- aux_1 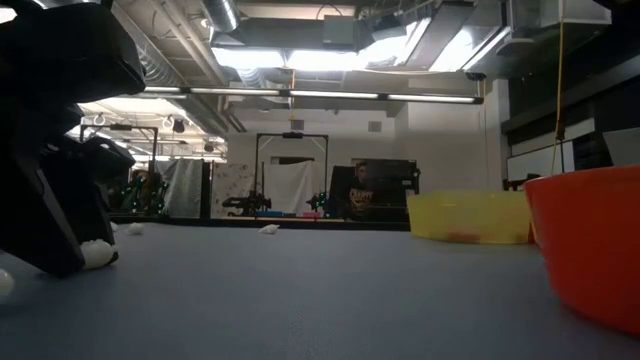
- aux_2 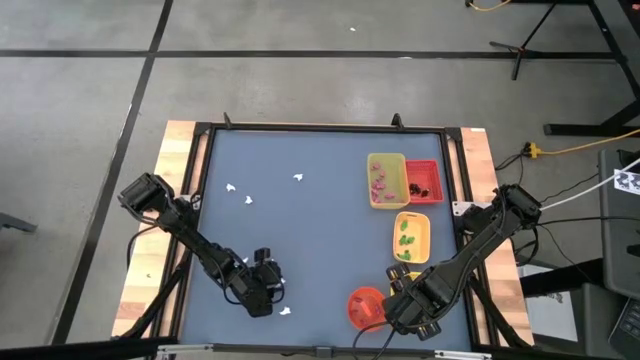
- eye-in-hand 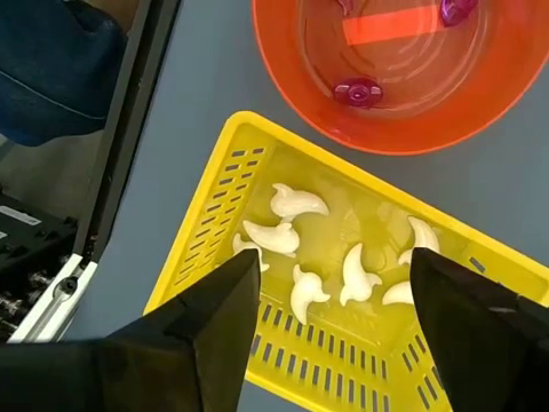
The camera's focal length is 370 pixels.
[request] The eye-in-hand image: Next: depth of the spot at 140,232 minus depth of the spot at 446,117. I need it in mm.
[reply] Along the optical axis, the spot at 140,232 is offset behind the spot at 446,117 by 67 mm.
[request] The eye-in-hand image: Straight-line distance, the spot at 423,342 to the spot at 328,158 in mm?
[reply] Measured point to point, the spot at 423,342 and the spot at 328,158 are 130 mm apart.
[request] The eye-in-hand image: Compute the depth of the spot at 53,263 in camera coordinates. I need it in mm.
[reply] From where the picture was taken, the spot at 53,263 is about 391 mm away.
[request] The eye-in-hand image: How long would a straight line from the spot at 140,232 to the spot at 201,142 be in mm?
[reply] Straight-line distance, the spot at 140,232 to the spot at 201,142: 69 mm.
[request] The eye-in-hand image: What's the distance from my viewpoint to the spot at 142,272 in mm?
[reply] The spot at 142,272 is at a depth of 237 mm.
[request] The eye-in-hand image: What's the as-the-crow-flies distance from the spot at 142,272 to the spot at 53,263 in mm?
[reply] The Euclidean distance from the spot at 142,272 to the spot at 53,263 measures 209 mm.
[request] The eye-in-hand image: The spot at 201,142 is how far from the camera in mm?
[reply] The distance between the lens and the spot at 201,142 is 209 mm.
